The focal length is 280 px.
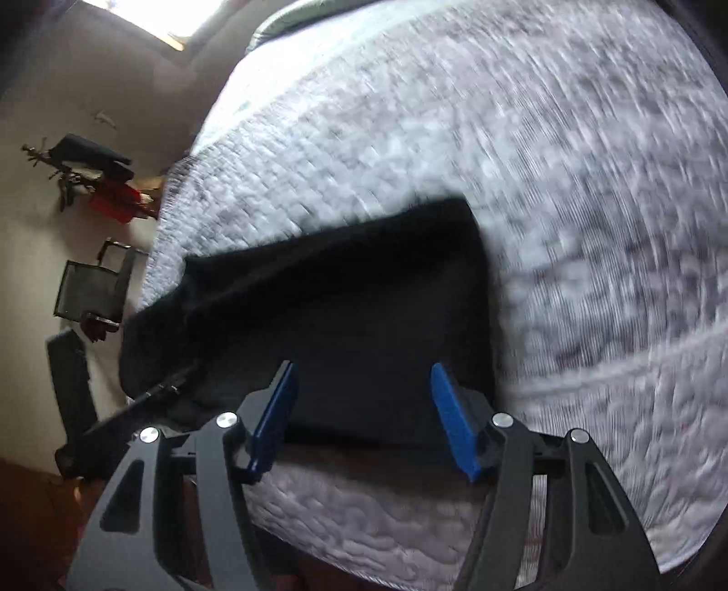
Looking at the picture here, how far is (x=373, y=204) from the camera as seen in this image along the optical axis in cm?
21.8

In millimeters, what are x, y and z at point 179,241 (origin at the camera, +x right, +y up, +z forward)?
(-376, 115, 463)

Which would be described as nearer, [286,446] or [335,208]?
[286,446]

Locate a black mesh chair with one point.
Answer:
[91,287]

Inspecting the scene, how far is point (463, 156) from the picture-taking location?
0.182m

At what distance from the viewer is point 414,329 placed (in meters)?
0.156

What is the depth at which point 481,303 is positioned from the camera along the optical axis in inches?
5.76

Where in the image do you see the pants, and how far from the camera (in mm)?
(364, 309), 179 mm

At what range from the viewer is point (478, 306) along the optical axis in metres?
0.146

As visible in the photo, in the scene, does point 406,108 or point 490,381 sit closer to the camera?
point 490,381

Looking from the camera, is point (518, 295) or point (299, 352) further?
point (299, 352)

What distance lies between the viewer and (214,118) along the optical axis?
2.597 ft

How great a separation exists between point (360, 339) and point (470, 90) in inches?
9.45

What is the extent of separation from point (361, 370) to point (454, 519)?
0.374ft

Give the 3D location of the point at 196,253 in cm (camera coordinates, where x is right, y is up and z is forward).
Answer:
(-26.7, 7.1, 37.9)

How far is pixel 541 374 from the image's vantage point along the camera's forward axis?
0.428 ft

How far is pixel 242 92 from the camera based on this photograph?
72.5 cm

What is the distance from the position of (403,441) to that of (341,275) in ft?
0.369

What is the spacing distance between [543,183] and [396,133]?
14.2 cm
